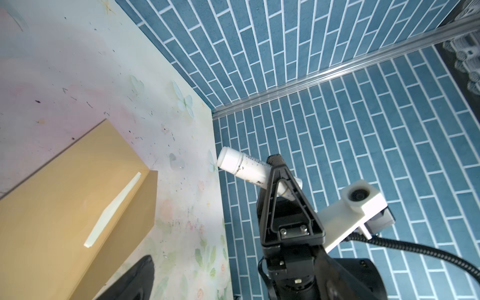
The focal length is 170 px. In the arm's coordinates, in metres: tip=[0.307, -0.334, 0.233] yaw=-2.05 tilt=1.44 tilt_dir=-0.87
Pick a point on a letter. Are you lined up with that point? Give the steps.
Letter: pixel (114, 207)
Spot straight below the gripper: (0, 283)
Error right in the image: about 0.067 m
Error up in the image: about 0.099 m
Image right, in the arm's axes = (cos(yaw), sin(yaw)) = (cos(-2.05), sin(-2.05)) = (-0.461, -0.887)
Image up, in the arm's axes = (-sin(yaw), cos(yaw)) = (0.887, -0.461)
Move = error right * image right + error up * image up = 0.067 * (-0.461, -0.887) + 0.099 * (0.887, -0.461) = (0.057, -0.105) m
Goal = tip + move = (0.307, -0.334) + (0.057, -0.105) = (0.364, -0.439) m
Length of the move = sqrt(0.057^2 + (-0.105)^2) = 0.119 m
Lined up (within 0.02 m)? 0.119 >= 0.02, so no
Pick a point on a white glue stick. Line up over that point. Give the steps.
White glue stick: pixel (244, 169)
Spot straight below the gripper: (0, 283)
Error right in the image: about 0.034 m
Error up in the image: about 0.085 m
Image right, in the arm's axes = (cos(yaw), sin(yaw)) = (cos(-2.05), sin(-2.05)) = (-0.461, -0.887)
Image up, in the arm's axes = (-sin(yaw), cos(yaw)) = (0.887, -0.461)
Move = error right * image right + error up * image up = 0.034 * (-0.461, -0.887) + 0.085 * (0.887, -0.461) = (0.060, -0.069) m
Goal = tip + move = (0.307, -0.334) + (0.060, -0.069) = (0.367, -0.403) m
Length of the move = sqrt(0.060^2 + (-0.069)^2) = 0.091 m
Lined up before moving (within 0.02 m)? 0.091 >= 0.02, so no
